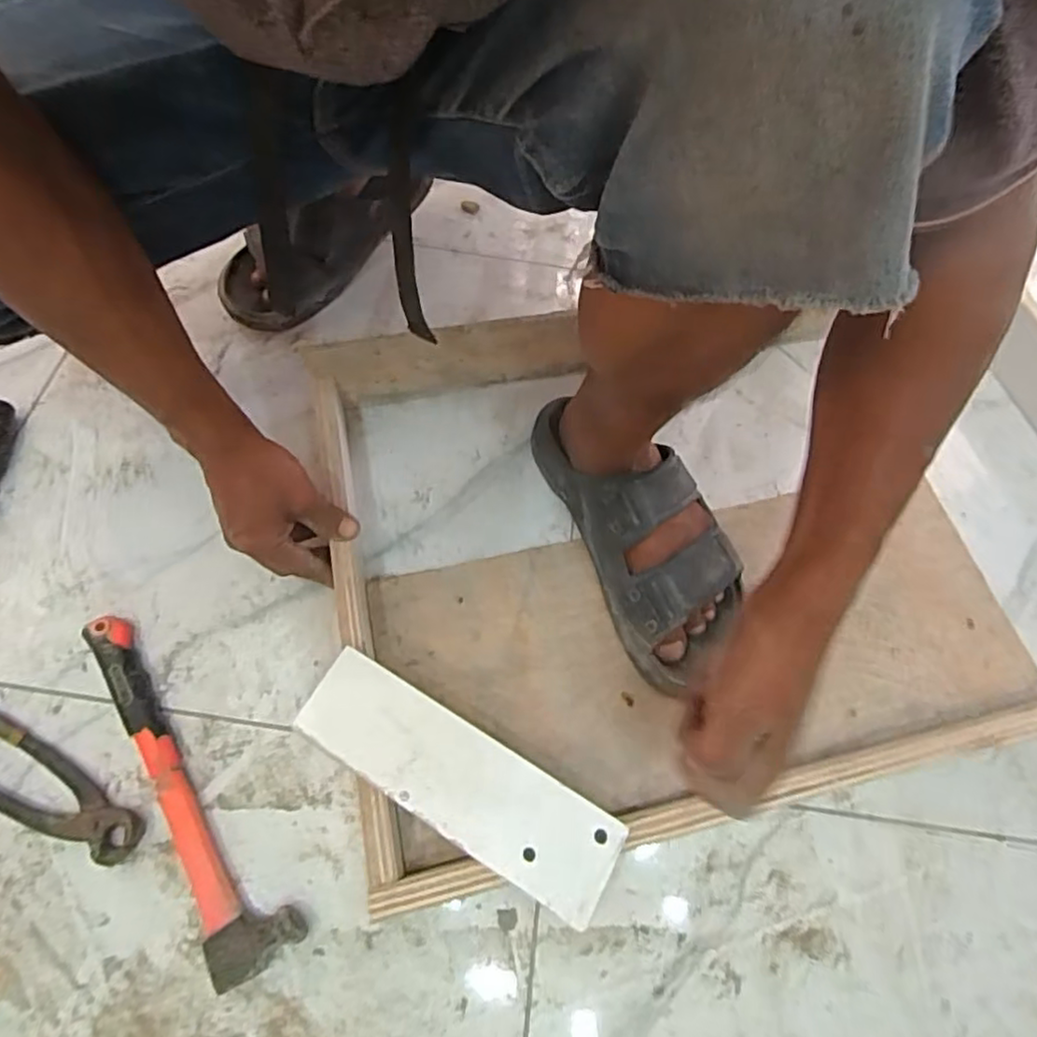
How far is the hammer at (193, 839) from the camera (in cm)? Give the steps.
Opposite edges: (113, 615), (248, 979)
True size across the view ≈ 26.8 cm
Size in the image = sqrt((248 - 113)^2 + (979 - 615)^2) = 388 px
Focal length ≈ 650 px
Depth = focal length * true size / size in the image = 650 * 26.8 / 388 = 44.9 cm
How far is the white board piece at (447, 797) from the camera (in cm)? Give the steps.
Opposite edges: (319, 682), (609, 882)
True size across the view ≈ 22.1 cm
Size in the image = sqrt((609 - 319)^2 + (882 - 682)^2) = 352 px
Depth = focal length * true size / size in the image = 650 * 22.1 / 352 = 40.8 cm
